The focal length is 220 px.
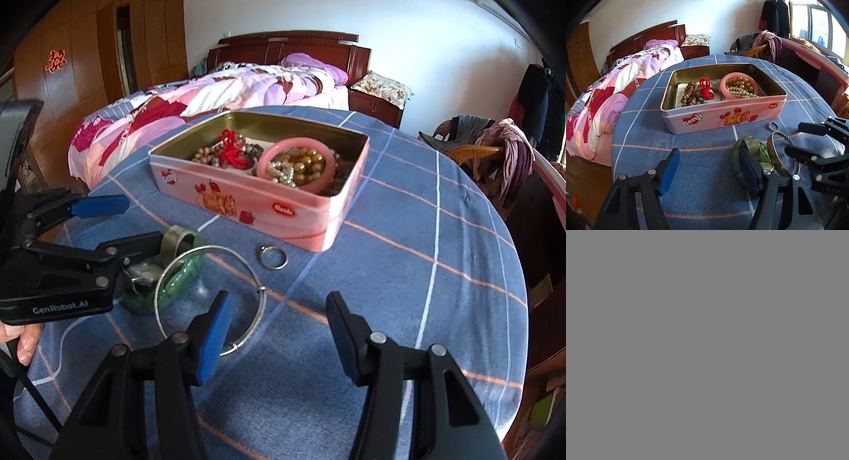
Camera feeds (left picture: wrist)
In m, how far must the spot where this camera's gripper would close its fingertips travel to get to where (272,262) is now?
0.030

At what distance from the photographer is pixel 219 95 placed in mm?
701

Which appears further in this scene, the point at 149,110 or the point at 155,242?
the point at 149,110

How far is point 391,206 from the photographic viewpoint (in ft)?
0.627

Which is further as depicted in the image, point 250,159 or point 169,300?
point 250,159

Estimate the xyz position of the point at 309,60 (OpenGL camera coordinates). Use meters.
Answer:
(0.300, 1.639, -1.445)

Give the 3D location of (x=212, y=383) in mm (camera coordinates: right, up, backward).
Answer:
(-34, -74, -93)

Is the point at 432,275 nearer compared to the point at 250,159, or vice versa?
the point at 432,275

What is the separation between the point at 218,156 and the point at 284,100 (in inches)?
32.86

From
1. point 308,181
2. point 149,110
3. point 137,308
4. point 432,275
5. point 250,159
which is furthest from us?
point 149,110

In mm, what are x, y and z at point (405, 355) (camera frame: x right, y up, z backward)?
(49, -43, -64)

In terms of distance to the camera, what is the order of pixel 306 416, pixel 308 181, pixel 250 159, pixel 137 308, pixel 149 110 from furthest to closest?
pixel 149 110 → pixel 250 159 → pixel 308 181 → pixel 137 308 → pixel 306 416

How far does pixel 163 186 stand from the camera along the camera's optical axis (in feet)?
0.653

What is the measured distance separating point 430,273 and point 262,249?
134mm

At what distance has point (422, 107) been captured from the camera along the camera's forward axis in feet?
4.876

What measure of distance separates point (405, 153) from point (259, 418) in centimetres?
36.0

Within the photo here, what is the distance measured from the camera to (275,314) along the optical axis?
0.124 meters

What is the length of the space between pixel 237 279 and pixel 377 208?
0.473 feet

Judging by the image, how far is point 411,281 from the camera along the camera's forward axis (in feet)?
0.445

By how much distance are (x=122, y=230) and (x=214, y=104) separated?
0.745m

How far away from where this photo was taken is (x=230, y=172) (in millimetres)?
144

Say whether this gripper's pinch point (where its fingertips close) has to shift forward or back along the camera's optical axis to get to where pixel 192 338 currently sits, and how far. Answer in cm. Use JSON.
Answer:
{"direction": "back", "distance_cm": 5.6}

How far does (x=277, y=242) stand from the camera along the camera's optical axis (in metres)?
0.161

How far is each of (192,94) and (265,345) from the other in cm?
94.4

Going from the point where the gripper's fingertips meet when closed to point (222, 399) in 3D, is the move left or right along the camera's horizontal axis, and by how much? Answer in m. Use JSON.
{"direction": "left", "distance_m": 0.029}

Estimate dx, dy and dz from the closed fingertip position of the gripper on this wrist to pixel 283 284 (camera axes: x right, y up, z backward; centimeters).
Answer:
(0.3, 0.9, -0.9)

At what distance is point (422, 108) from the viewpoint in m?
1.490
